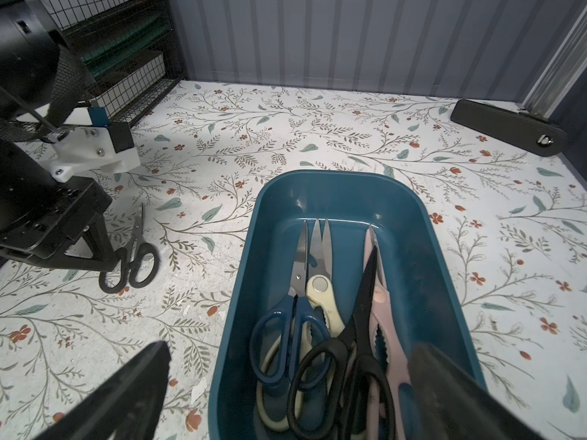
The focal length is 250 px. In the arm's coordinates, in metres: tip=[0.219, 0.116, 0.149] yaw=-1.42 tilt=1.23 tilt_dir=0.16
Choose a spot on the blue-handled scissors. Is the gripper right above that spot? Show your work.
Blue-handled scissors: pixel (291, 310)
Where the gripper would land: (296, 416)
Offset right in the image ≈ -0.004 m
Offset up in the image ≈ 0.068 m
Image right, in the arm's axes = (cos(yaw), sin(yaw)) = (cos(-1.42), sin(-1.42)) = (0.150, -0.989)
Image up, in the arm's axes = (-sin(yaw), cos(yaw)) = (0.989, 0.150)
Move = offset right × image right + offset up × image up = -0.004 × (0.150, -0.989) + 0.068 × (0.989, 0.150) = (0.067, 0.014) m
Goal = tip + move = (0.219, 0.116) + (0.067, 0.014) = (0.286, 0.130) m
Length of the move = √(0.067² + 0.014²) = 0.068 m
Lined up (within 0.02 m)? 0.068 ≥ 0.02, so no
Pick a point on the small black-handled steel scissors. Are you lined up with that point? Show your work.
Small black-handled steel scissors: pixel (130, 265)
Where the gripper would land: (296, 416)
Offset right in the image ≈ -0.186 m
Offset up in the image ≈ 0.126 m
Image right, in the arm's axes = (cos(yaw), sin(yaw)) = (cos(-1.42), sin(-1.42)) = (0.150, -0.989)
Image up, in the arm's axes = (-sin(yaw), cos(yaw)) = (0.989, 0.150)
Move = offset right × image right + offset up × image up = -0.186 × (0.150, -0.989) + 0.126 × (0.989, 0.150) = (0.097, 0.203) m
Goal = tip + move = (0.219, 0.116) + (0.097, 0.203) = (0.316, 0.319) m
Length of the move = √(0.097² + 0.203²) = 0.225 m
Lined up (within 0.02 m)? 0.225 ≥ 0.02, so no
